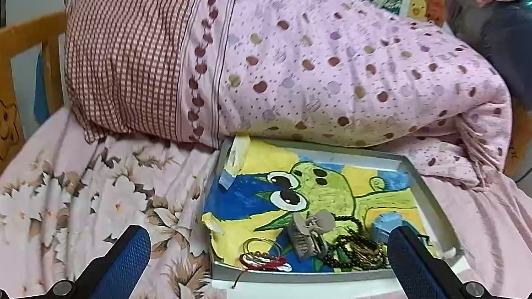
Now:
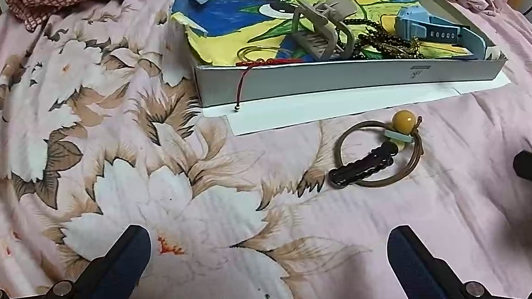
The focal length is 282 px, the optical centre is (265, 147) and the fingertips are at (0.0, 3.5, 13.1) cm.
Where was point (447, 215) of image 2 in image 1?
out of view
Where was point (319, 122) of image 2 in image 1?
out of view
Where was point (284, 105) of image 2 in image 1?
[265, 290]
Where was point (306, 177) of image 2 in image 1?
out of view
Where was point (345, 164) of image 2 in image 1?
out of view
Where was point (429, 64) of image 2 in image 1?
[379, 273]
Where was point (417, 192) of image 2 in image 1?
out of view
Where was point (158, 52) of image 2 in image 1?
[189, 227]
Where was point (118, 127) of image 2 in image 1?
[156, 283]
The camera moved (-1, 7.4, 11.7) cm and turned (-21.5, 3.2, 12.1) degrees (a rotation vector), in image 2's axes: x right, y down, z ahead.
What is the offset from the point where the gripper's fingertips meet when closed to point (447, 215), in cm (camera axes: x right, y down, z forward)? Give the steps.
In image 1: out of view, so can't triangulate
Estimated depth ≈ 15.0 cm
Right of the camera ≈ 11.6 cm
Down from the camera ≈ 4.4 cm
From the fingertips = (right, down, depth) - fingertips = (11.6, 4.4, 15.0) - (0.0, 3.5, 13.1) = (11.6, 0.9, 1.9) cm
Would closing now pinch that exact spot? no
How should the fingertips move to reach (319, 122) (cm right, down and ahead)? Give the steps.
In image 1: out of view, so can't triangulate
Estimated depth ≈ 19.5 cm
Right of the camera = (x - centre x) × depth / focal length = (319 - 265) × 19.5 / 282 = 3.7 cm
Down from the camera = (y - centre y) × depth / focal length = (122 - 147) × 19.5 / 282 = -1.7 cm
From the fingertips = (right, down, depth) - fingertips = (3.7, -1.7, 19.5) - (0.0, 3.5, 13.1) = (3.7, -5.2, 6.4) cm
Would closing now pinch that exact spot? no
